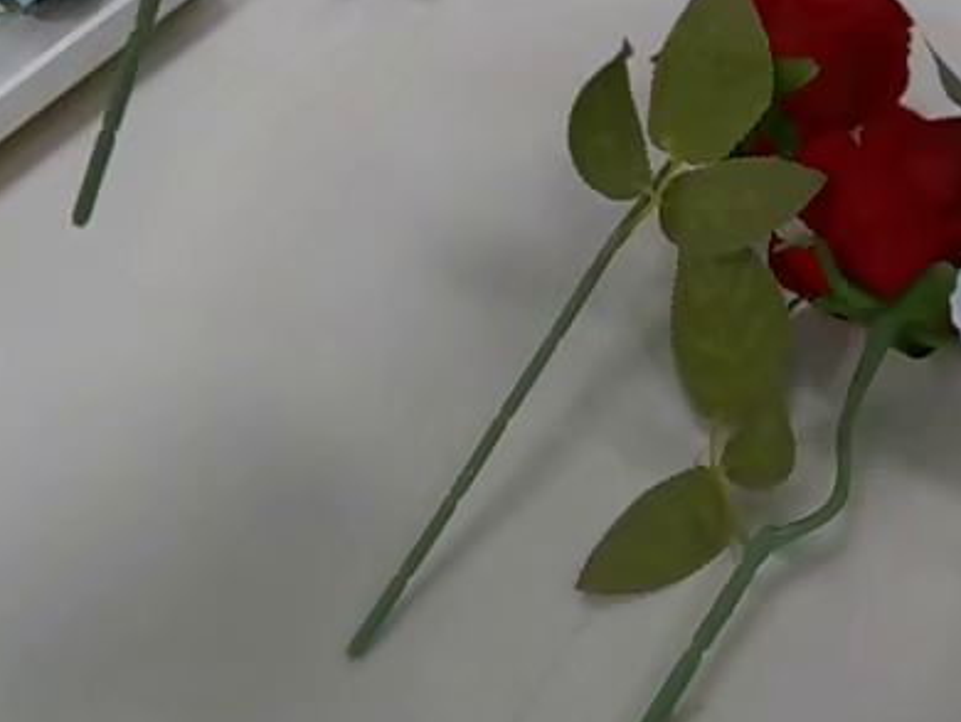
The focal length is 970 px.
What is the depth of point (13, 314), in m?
0.51
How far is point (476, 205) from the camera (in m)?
0.44
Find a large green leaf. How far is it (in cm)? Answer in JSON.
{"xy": [715, 70], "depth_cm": 34.2}
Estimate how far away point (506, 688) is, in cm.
30.9
